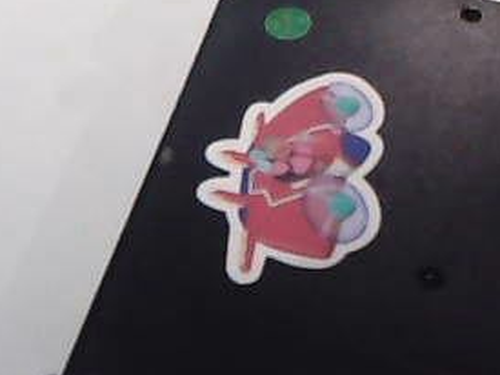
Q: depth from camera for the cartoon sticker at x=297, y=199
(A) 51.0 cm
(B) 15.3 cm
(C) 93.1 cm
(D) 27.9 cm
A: B
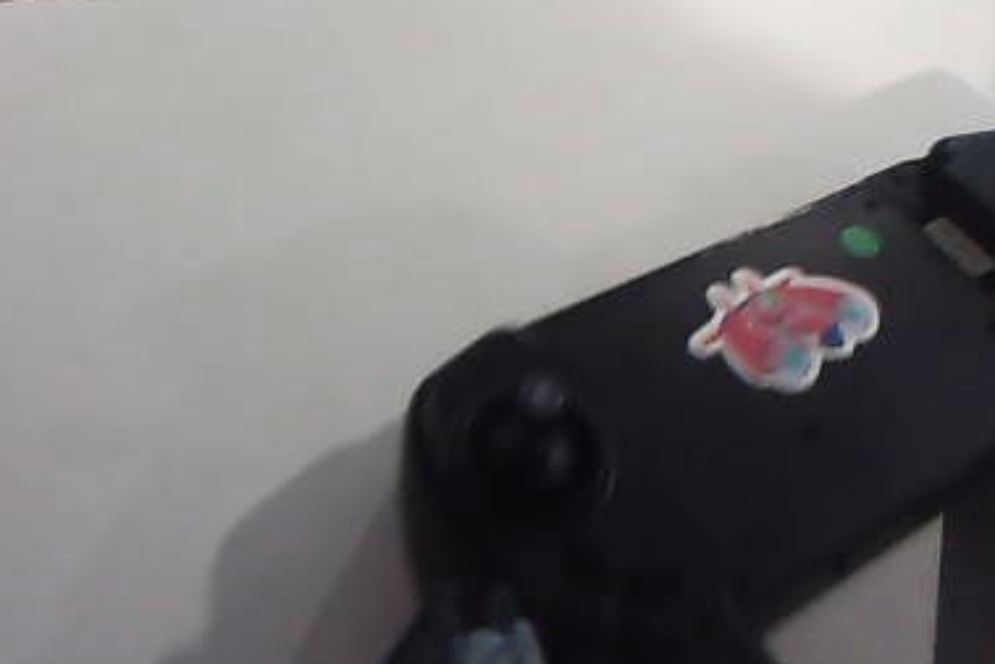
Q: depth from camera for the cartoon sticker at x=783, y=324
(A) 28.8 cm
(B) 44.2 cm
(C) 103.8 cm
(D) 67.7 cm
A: A
